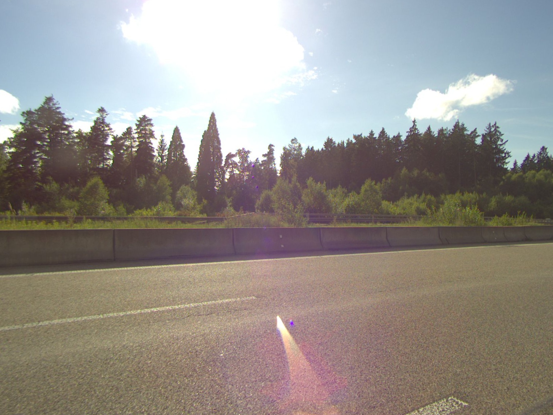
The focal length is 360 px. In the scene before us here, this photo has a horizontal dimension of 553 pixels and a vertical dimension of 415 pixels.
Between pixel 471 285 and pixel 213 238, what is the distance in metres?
6.81

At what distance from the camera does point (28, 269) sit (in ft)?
24.4

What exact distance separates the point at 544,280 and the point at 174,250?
9.00 m

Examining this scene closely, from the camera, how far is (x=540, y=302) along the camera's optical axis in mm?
6054

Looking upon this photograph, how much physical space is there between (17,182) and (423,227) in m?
71.4

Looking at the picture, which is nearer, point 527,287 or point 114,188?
point 527,287

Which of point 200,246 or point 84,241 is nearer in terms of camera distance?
point 84,241

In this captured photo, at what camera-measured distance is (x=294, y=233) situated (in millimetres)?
12515

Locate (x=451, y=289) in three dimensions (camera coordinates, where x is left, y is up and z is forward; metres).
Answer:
(-3.24, -1.47, 6.76)

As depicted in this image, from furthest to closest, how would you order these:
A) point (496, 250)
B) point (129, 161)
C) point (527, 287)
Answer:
point (129, 161) > point (496, 250) > point (527, 287)

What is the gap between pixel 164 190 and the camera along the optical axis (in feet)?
220

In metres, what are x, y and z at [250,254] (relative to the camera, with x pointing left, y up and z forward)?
(0.82, -1.37, 10.81)

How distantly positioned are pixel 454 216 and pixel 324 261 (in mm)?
11642

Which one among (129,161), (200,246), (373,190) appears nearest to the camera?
(200,246)

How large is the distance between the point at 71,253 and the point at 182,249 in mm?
2854

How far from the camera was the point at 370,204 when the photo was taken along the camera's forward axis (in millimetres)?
55325

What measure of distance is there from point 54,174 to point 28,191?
34.3 ft

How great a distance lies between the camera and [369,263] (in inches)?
383

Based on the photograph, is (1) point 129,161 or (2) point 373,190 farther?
(1) point 129,161

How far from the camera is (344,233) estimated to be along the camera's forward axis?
45.1 ft

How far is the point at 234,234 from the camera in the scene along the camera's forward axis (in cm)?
1129

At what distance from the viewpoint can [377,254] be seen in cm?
1171

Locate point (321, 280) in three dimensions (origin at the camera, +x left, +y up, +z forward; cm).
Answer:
(-90, -142, 727)
